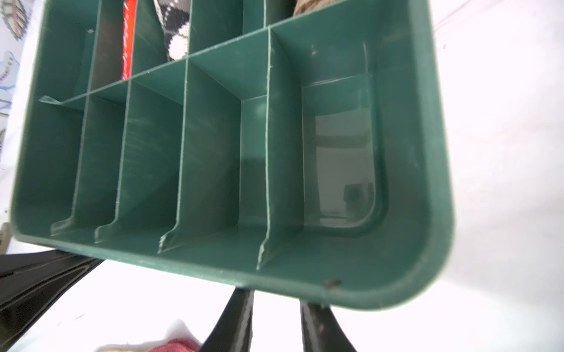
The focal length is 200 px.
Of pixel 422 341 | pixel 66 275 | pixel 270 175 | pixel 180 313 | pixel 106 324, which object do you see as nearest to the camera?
pixel 270 175

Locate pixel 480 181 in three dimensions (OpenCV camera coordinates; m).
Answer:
(0.123, 0.008, 0.118)

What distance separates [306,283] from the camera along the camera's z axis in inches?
2.58

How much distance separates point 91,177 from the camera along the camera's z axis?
0.552 ft

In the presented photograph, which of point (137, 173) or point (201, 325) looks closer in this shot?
point (137, 173)

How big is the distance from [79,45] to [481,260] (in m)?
0.384

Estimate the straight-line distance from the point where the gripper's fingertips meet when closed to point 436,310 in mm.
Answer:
105

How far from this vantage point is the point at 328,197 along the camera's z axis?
140 mm

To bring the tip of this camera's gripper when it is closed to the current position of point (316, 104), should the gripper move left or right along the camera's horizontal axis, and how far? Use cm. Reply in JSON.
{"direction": "right", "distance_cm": 3.2}

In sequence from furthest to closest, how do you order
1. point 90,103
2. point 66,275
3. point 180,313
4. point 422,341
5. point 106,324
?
point 106,324 → point 180,313 → point 90,103 → point 66,275 → point 422,341

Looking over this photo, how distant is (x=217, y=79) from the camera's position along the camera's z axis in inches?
5.70

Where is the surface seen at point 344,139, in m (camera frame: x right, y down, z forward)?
(0.048, -0.018, 0.138)

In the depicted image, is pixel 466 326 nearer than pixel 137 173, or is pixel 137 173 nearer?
pixel 466 326

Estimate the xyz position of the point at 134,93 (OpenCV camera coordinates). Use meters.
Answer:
(-0.107, -0.052, 0.150)

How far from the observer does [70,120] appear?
19.6 centimetres

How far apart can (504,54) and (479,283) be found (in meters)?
0.129

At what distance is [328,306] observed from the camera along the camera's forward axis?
6.2 cm

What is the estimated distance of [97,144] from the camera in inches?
6.82

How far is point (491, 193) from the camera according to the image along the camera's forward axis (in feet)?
0.378

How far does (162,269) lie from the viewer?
0.090m

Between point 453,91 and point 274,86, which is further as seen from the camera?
point 453,91

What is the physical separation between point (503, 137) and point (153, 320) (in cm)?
32.1

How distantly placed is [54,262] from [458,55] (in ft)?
0.976

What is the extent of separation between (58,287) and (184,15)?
20.8cm

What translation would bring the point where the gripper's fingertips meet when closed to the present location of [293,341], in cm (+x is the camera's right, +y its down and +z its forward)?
(1.5, 7.2, 5.4)

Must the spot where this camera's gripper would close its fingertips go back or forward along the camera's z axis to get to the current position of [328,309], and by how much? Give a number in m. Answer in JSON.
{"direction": "back", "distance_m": 0.026}

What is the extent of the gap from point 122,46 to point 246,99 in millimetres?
131
